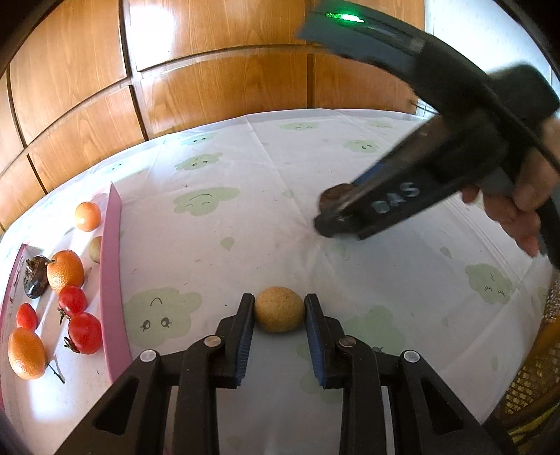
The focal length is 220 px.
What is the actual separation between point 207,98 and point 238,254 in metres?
0.394

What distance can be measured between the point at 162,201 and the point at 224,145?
0.465 feet

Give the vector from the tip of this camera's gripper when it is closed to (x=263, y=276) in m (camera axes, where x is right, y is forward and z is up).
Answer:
(-0.009, 0.009, 0.013)

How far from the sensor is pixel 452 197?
20.2cm

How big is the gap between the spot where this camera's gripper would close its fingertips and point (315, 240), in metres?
0.055

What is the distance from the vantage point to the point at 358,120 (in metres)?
0.375

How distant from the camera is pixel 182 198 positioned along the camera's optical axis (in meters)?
0.205

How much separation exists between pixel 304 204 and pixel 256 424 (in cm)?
17.1

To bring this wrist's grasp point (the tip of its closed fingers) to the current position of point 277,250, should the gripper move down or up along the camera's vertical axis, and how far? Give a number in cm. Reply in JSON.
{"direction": "up", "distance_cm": 3.0}

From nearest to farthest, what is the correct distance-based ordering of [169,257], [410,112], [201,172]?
[169,257] < [201,172] < [410,112]

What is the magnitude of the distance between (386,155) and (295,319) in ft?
0.480

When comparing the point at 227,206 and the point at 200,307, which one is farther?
the point at 227,206

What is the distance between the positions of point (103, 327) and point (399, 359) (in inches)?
5.52

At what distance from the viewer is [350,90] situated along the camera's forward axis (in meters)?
0.415

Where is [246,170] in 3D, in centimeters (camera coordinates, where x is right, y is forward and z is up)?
(-3.6, 23.6, 8.5)

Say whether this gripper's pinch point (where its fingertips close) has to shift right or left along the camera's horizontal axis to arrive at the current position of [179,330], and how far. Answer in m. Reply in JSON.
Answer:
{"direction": "left", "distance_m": 0.060}

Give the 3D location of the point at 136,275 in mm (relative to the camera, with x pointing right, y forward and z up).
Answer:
(-110, 140, -25)

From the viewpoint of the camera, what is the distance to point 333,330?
0.086 m

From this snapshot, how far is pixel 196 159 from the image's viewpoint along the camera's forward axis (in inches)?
10.47

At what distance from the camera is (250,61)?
32.3 centimetres

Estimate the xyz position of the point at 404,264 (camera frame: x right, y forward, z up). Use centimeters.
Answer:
(9.4, 14.0, -1.6)

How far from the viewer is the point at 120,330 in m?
0.100

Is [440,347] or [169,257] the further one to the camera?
[169,257]

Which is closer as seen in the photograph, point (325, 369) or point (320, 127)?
point (325, 369)

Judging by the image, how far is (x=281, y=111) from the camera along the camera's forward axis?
1.307 feet

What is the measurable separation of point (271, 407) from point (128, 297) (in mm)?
122

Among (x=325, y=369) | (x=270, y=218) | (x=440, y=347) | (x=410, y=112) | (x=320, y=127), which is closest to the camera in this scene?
(x=325, y=369)
